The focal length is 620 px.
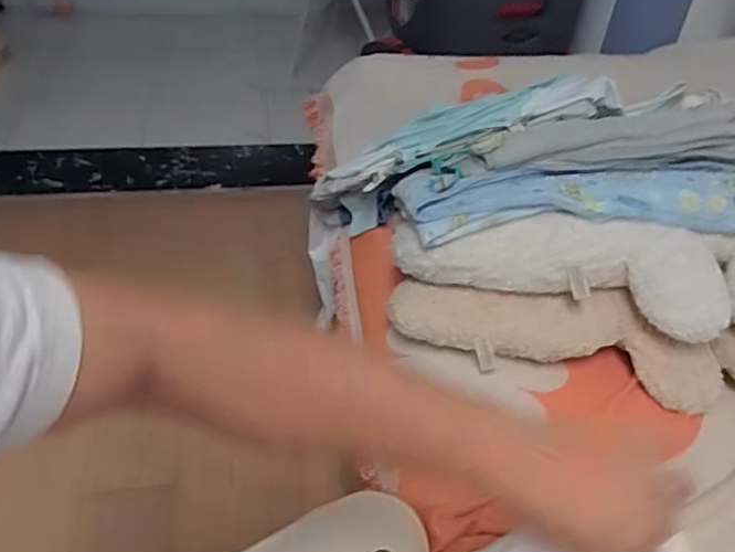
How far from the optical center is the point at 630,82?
106.5cm

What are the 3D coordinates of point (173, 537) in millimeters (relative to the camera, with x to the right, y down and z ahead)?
(-350, 471, 1142)

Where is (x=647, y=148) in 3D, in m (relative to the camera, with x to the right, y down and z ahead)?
(0.367, -0.167, 0.811)

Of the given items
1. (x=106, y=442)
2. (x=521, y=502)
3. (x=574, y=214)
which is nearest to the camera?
(x=521, y=502)

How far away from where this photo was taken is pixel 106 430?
3.675ft

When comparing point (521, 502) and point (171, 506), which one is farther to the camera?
point (171, 506)

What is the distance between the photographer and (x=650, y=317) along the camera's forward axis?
0.734m

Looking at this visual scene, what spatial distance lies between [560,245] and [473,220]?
10.5 centimetres

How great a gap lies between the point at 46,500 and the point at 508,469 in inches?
40.73

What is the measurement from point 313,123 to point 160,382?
82.3 cm

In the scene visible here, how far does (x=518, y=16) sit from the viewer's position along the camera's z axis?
1130 mm

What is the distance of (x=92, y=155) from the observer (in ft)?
6.631

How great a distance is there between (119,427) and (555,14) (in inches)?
43.10

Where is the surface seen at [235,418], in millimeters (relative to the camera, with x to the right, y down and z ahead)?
(-73, 79, 348)

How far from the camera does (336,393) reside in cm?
35.3

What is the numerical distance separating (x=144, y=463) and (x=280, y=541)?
0.666 m

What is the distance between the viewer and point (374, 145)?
960 mm

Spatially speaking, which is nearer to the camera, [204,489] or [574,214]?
[574,214]

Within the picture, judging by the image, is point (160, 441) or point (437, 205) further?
point (160, 441)

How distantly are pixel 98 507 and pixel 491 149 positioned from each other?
92.3cm

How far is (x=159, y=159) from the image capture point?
1.995 metres

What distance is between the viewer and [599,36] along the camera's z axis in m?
1.197

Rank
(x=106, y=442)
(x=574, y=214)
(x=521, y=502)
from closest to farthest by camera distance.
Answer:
(x=521, y=502), (x=574, y=214), (x=106, y=442)
